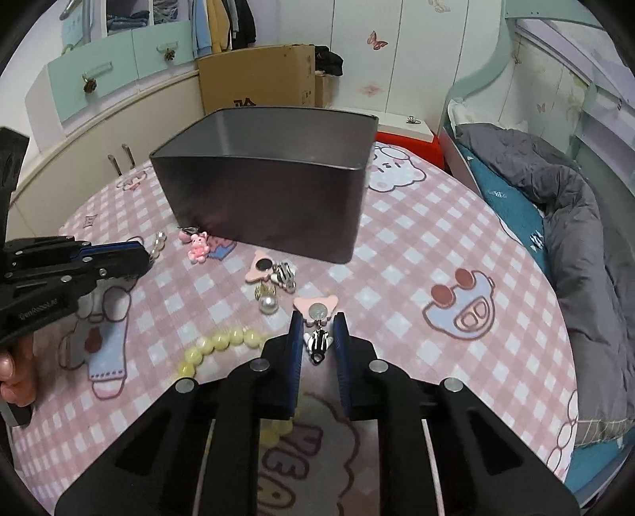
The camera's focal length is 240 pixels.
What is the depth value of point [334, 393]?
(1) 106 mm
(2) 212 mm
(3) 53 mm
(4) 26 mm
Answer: (1)
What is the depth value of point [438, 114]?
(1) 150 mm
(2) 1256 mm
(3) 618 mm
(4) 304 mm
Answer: (2)
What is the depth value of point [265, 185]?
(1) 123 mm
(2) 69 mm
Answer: (1)
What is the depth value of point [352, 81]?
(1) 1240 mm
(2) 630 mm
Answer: (1)
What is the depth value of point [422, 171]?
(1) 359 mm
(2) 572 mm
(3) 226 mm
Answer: (3)
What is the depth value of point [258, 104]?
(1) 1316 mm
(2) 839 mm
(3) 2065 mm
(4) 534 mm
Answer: (2)
